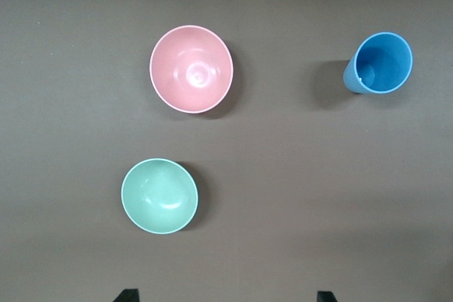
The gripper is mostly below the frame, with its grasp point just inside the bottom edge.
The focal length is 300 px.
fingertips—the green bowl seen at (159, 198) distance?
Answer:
around 44.8 cm
